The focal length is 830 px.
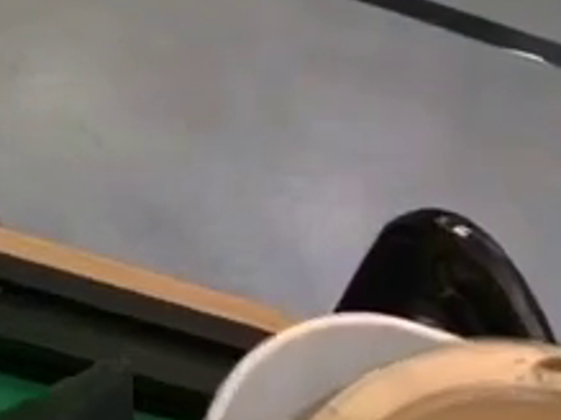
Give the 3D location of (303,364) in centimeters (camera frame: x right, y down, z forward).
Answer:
(0.4, 2.3, 12.0)

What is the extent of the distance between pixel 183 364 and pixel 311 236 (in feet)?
3.510

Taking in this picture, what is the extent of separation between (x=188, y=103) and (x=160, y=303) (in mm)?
1192

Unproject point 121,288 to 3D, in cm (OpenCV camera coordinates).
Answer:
(-3.7, 1.9, 19.9)

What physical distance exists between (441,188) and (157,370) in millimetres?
1217

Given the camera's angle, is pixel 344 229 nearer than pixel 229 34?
Yes

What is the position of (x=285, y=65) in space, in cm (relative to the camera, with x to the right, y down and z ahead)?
(1.2, -25.0, 146.4)

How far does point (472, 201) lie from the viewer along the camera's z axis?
1369mm

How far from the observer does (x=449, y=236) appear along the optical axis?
0.669ft

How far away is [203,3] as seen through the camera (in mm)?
1517

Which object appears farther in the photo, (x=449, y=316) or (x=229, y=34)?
(x=229, y=34)

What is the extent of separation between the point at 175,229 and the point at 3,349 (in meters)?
1.036

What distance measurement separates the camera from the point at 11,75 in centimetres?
133.5

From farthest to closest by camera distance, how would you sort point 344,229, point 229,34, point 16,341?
1. point 229,34
2. point 344,229
3. point 16,341

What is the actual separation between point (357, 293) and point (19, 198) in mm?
1060

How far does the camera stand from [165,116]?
4.411 ft

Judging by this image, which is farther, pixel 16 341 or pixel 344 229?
pixel 344 229

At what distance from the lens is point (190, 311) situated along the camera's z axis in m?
0.201

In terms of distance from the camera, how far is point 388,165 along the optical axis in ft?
4.512

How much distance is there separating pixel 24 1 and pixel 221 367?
136.5 cm

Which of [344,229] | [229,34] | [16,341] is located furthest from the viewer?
[229,34]

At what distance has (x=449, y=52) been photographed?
5.153ft

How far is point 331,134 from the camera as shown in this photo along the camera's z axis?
4.556ft
